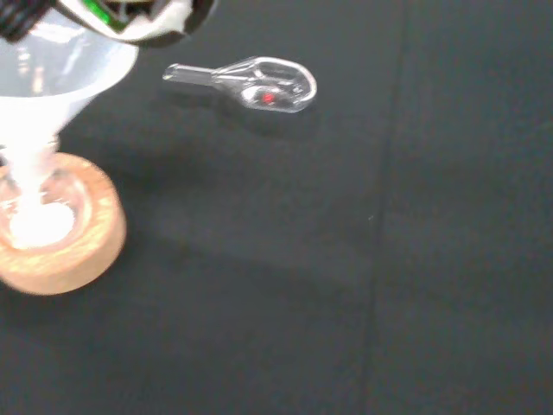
| less depth (the spot at pixel (298, 322) vs the spot at pixel (468, 188)) | the spot at pixel (298, 322) |
| less depth (the spot at pixel (475, 128) vs the spot at pixel (507, 403)) | the spot at pixel (507, 403) |
| the spot at pixel (163, 91) distance from lens | 15.2 in |
| the spot at pixel (422, 219) distance from lens | 14.2 in |
| the spot at pixel (295, 83) z-depth | 15.8 in |
| the spot at pixel (163, 91) ↔ the spot at pixel (475, 128) distance | 9.3 in |
| the spot at pixel (507, 403) to the spot at pixel (298, 322) dist | 5.1 in |
